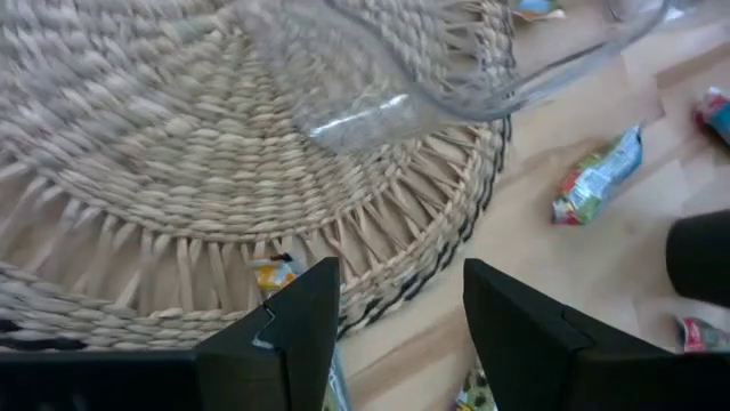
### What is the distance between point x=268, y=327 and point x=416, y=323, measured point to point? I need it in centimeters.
17.0 cm or so.

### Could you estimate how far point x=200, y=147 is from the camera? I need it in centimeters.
About 16.9 cm from the camera.

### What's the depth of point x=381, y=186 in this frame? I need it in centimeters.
Maybe 21.2 cm.

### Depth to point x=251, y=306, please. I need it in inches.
Close to 6.8 in.

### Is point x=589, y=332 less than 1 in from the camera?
No.

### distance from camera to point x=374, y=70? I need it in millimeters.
214 mm, roughly.

